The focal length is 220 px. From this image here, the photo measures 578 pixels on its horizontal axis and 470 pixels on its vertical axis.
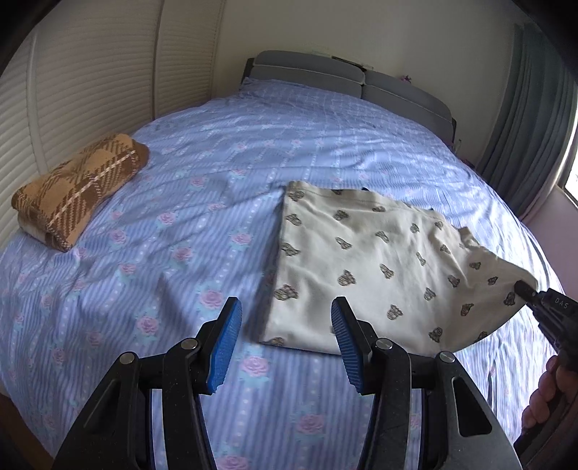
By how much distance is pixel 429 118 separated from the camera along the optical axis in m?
1.333

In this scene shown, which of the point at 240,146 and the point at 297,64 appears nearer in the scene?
the point at 240,146

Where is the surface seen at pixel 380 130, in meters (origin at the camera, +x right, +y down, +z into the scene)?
(0.433, -0.526, 0.848)

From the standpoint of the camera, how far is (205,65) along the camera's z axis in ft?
4.666

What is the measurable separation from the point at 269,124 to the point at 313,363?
1.957 ft

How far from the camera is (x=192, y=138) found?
0.441 meters

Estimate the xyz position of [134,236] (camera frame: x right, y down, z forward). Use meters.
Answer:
(-0.184, -0.011, 0.226)

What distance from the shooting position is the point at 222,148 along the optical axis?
41.4 centimetres

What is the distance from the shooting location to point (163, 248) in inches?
8.67

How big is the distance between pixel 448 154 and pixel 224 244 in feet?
4.986

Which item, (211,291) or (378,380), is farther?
(211,291)

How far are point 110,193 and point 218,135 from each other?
0.976 ft

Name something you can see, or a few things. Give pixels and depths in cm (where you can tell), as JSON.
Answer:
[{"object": "small cream garment", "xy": [365, 264], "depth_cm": 25.1}, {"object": "grey headboard", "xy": [347, 78], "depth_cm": 133.9}, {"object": "folded brown plaid cloth", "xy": [80, 188]}, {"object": "blue floral bedsheet", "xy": [202, 203], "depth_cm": 28.1}]

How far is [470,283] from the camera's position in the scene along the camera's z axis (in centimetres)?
24.9

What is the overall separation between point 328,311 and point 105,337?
0.218 metres

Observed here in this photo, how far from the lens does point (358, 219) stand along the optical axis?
296 millimetres

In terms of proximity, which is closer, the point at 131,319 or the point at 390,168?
the point at 131,319

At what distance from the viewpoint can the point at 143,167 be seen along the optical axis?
1.089 ft
